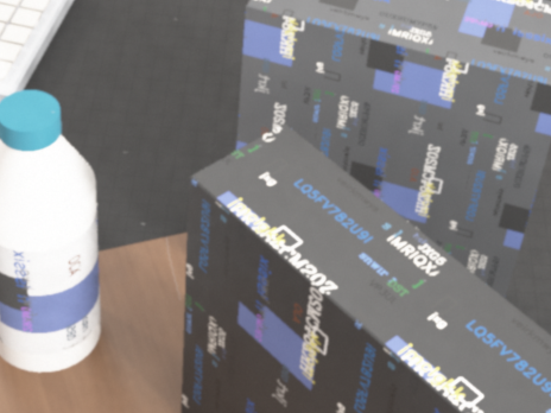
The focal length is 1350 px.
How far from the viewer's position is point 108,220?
0.823 metres

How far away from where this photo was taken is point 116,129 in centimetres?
88.0

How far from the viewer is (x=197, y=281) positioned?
63.6cm

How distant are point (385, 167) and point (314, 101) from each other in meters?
0.051

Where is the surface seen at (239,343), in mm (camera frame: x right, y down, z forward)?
(-17, 64, 632)

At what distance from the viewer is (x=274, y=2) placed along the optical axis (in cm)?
63.9

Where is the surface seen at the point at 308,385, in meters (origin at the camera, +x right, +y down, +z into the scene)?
(0.014, 0.079, 0.599)

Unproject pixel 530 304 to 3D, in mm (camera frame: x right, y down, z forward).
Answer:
(151, 58, 799)

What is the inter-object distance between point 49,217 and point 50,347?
9.7 centimetres

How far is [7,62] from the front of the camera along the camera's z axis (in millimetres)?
897

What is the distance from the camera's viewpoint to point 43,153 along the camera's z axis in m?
0.649

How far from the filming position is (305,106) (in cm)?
66.8

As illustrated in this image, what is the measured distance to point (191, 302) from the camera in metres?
0.651

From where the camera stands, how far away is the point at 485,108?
0.634m
